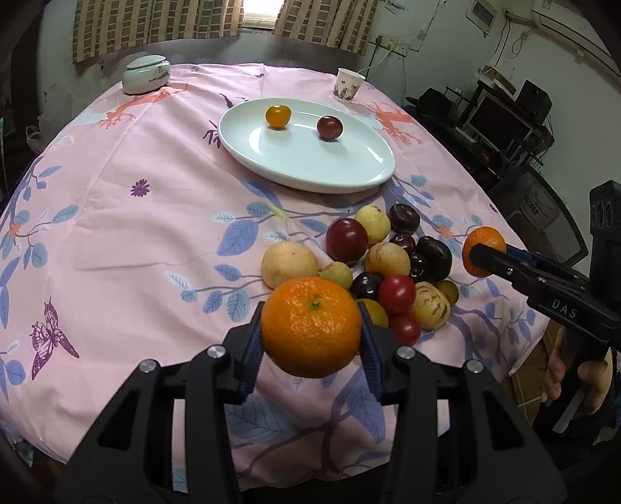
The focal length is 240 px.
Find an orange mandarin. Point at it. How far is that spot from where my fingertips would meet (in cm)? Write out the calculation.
Where the fingertips would meet: pixel (310, 308), depth ≈ 13.1 cm
Orange mandarin: pixel (310, 328), depth ≈ 9.4 cm
Ahead = object depth - fingertip depth = 9.4 - 13.1 = -3.7 cm
Right of the fingertips ≈ 0.0 cm
Down from the fingertips ≈ -0.1 cm
Straight-line distance = √(ahead² + right² + down²) = √((-3.7)² + 0.0² + (-0.1)²) = 3.7 cm
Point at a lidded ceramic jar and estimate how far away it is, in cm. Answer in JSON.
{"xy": [146, 75], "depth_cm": 35.3}
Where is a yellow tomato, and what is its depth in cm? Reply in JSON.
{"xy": [278, 116], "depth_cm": 32.2}
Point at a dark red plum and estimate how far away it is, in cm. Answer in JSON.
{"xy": [329, 127], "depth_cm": 33.6}
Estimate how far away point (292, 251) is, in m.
0.183
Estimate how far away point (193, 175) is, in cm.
24.8
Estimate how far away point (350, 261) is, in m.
0.211
